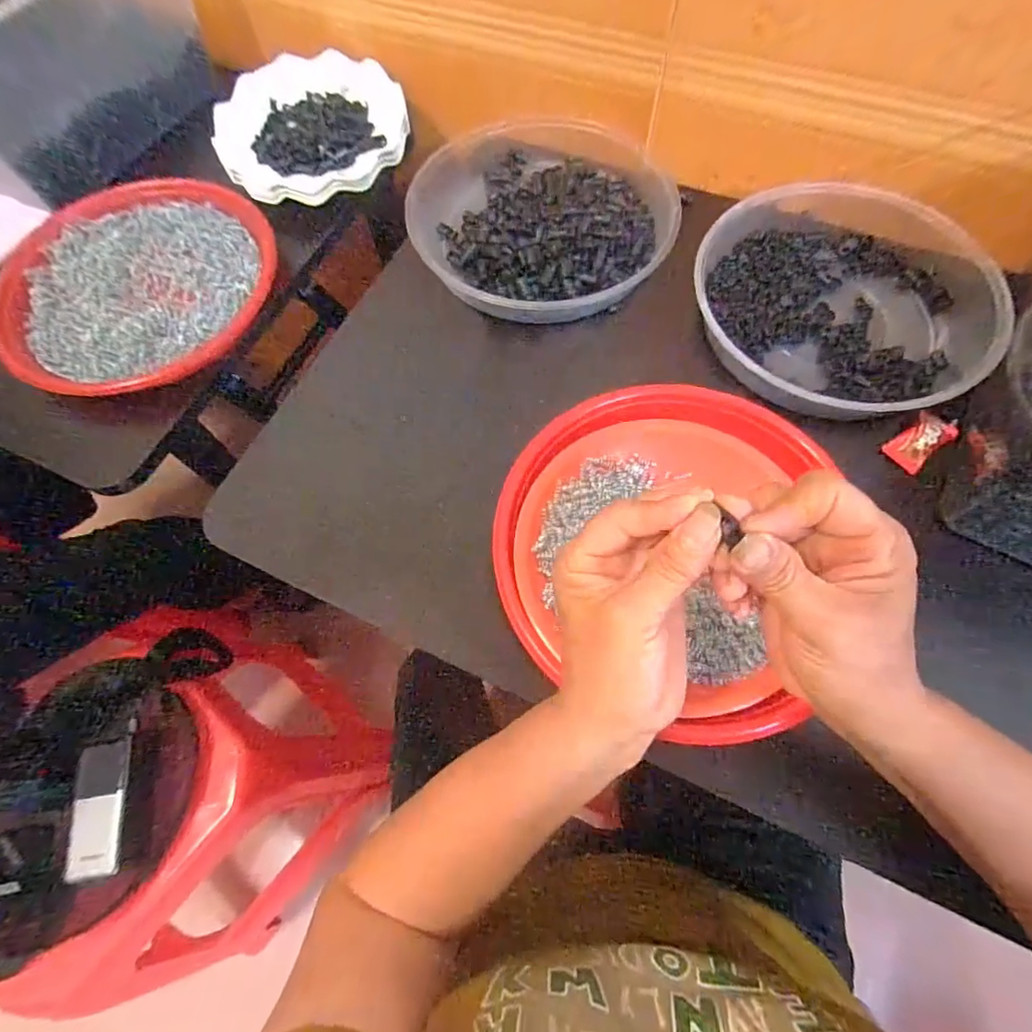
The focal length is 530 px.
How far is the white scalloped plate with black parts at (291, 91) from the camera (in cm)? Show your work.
Opposite edges: (213, 127), (410, 127)
Actual span ≈ 19.6 cm
Span in the image = 410 - 213 = 197 px
Depth = focal length · actual span / span in the image = 530 · 19.6 / 197 = 52.7 cm
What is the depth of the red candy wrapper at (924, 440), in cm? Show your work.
Opposite edges: (902, 470), (953, 422)
Actual span ≈ 5.2 cm
Span in the image = √((953 - 902)² + (470 - 422)²) = 70 px
Depth = focal length · actual span / span in the image = 530 · 5.2 / 70 = 39.4 cm
